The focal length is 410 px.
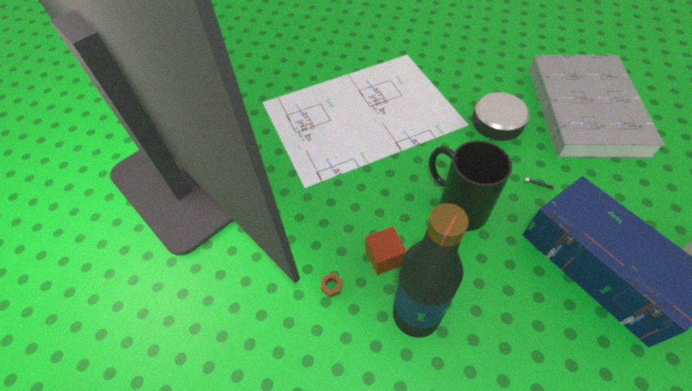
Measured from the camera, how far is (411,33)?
836 millimetres

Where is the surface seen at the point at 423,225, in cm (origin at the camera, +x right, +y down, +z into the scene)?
(11.0, 4.3, 58.3)

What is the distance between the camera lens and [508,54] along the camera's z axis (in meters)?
0.789

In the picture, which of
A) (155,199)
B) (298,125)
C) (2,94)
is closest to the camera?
(155,199)

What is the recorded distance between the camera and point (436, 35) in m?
0.830

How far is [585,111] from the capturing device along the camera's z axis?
2.149 feet

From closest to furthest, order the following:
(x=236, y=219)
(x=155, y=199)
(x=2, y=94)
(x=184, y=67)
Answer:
1. (x=184, y=67)
2. (x=236, y=219)
3. (x=155, y=199)
4. (x=2, y=94)

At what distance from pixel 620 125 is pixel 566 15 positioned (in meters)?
0.347

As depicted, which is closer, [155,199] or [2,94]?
[155,199]

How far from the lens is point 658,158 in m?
0.636

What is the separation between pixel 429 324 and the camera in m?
0.452

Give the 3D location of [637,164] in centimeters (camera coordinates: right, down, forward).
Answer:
(45.0, -4.7, 63.0)

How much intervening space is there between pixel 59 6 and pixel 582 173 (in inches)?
29.10

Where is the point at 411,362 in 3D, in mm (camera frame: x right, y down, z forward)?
(77, 197, 480)

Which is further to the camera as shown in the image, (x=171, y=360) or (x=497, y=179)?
(x=497, y=179)

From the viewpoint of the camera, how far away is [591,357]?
0.477m

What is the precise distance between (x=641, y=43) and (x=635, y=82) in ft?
0.408

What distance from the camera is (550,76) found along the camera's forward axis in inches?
27.73

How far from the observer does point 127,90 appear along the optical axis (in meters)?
0.452

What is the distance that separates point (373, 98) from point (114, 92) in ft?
1.385

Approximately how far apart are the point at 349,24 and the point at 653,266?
684mm

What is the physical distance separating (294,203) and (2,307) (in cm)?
40.5

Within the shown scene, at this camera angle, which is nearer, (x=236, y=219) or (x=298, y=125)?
(x=236, y=219)
